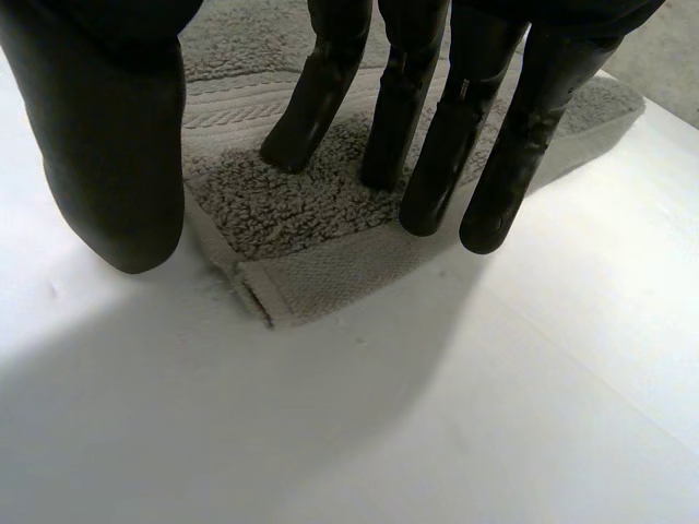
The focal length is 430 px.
Relative to the camera, pixel [643, 94] sits at a depth of 533 mm.
The picture puts pixel [687, 107] at a depth of 517 mm.
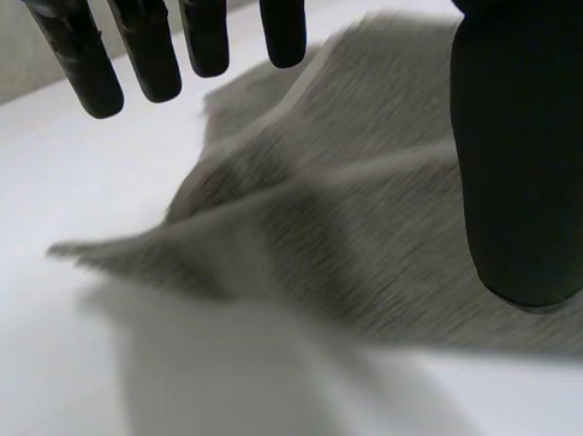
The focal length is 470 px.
Relative to the camera, pixel [87, 228] sits at a depth of 312 mm.
The picture puts pixel [212, 285] at a depth of 235 mm.
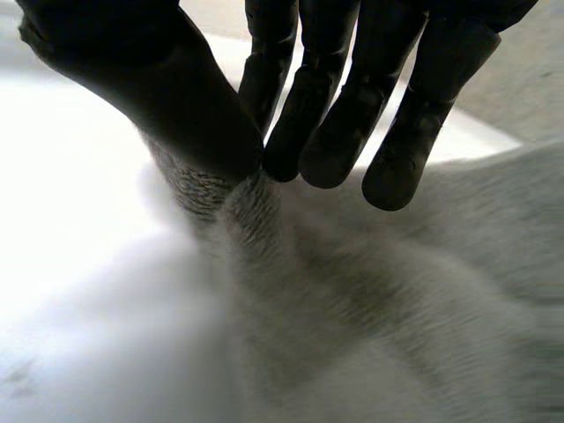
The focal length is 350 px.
Relative to the camera, pixel [491, 77] sits at a depth of 594 mm.
The picture puts pixel [217, 32] at a depth of 581 mm.
